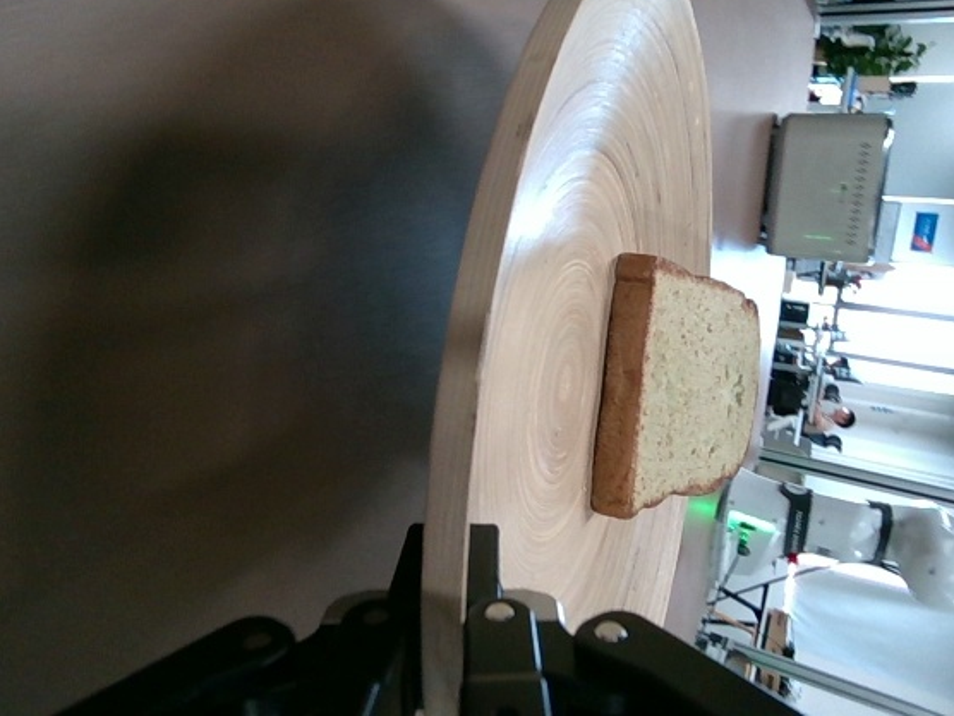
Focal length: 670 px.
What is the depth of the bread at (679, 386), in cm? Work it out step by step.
Real size ≈ 9.9 cm
Edges: (667, 497), (692, 275)
Size in pixels = sqrt((692 - 667)^2 + (497 - 275)^2) = 223 px
Depth = focal length * real size / size in pixels = 670 * 9.9 / 223 = 29.7 cm
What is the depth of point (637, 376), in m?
0.270
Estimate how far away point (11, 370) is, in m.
0.123
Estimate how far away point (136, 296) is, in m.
0.144
